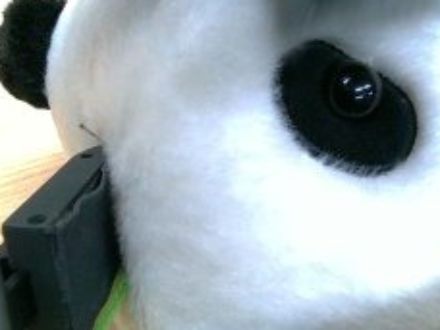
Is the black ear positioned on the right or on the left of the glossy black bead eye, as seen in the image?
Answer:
left
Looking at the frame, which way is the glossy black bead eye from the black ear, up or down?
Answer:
down
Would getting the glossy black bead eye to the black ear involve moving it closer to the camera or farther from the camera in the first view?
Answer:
farther
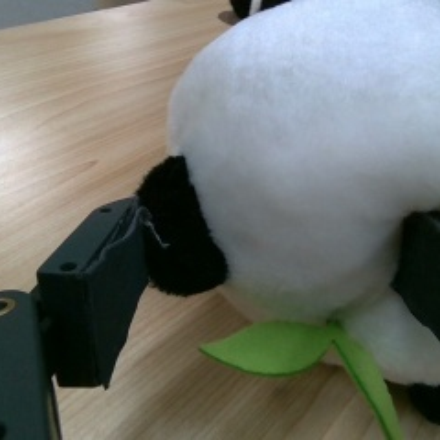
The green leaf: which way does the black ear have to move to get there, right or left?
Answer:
right
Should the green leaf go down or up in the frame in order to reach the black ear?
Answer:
up
